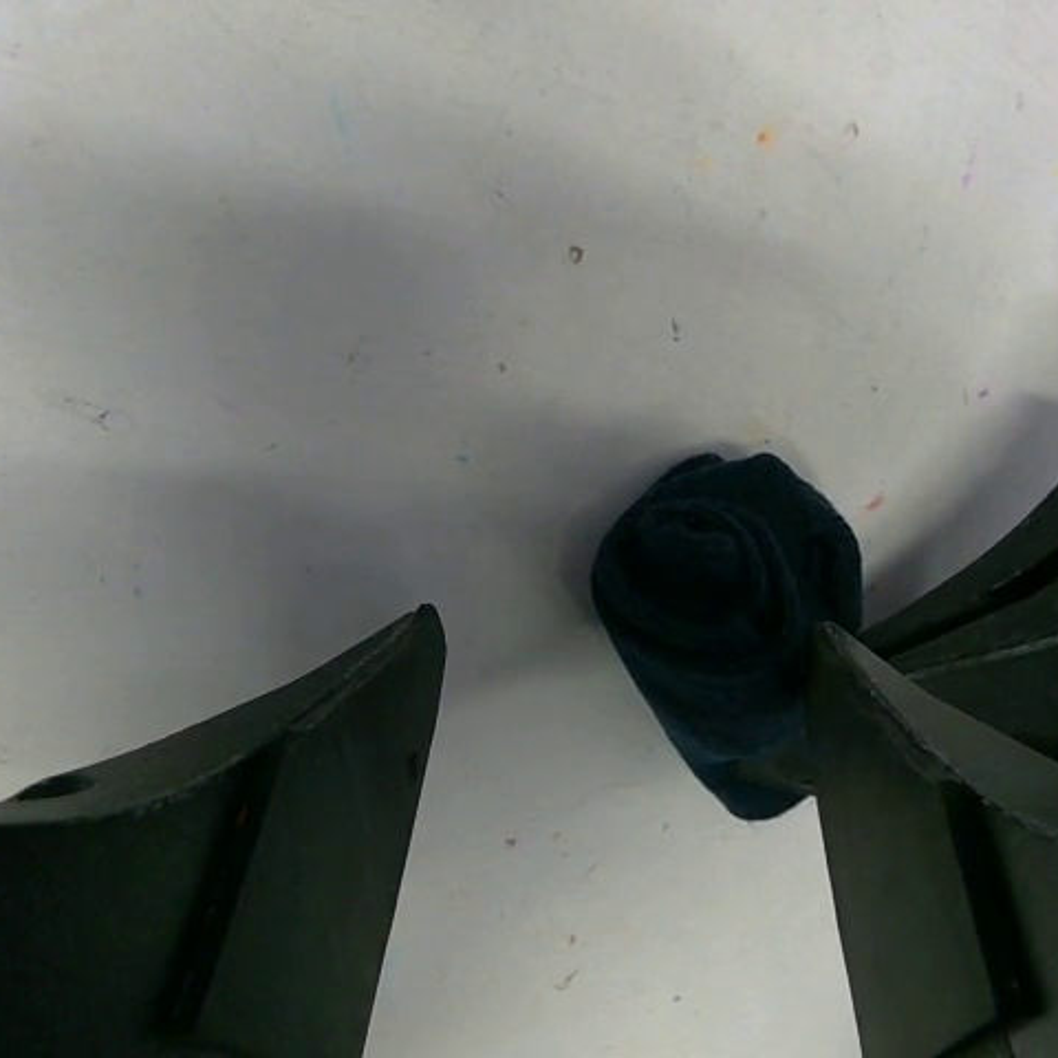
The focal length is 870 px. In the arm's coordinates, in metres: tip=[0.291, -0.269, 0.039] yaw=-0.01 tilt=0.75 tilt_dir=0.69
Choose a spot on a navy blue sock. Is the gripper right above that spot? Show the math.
Navy blue sock: at (719, 574)
Where the gripper would land: (545, 576)
Gap right in the image ≈ 0.026 m
Gap up in the image ≈ 0.003 m
Image right, in the arm's axes = (cos(yaw), sin(yaw)) = (cos(-0.01), sin(-0.01)) = (1.000, -0.010)
Image up, in the arm's axes = (-sin(yaw), cos(yaw)) = (0.010, 1.000)
Move = gap right × image right + gap up × image up = 0.026 × (1.000, -0.010) + 0.003 × (0.010, 1.000) = (0.026, 0.003) m
Goal = tip + move = (0.291, -0.269) + (0.026, 0.003) = (0.317, -0.266) m
Distance to move = √(0.026² + 0.003²) = 0.026 m
Lined up (within 0.02 m)? 0.026 ≥ 0.02, so no
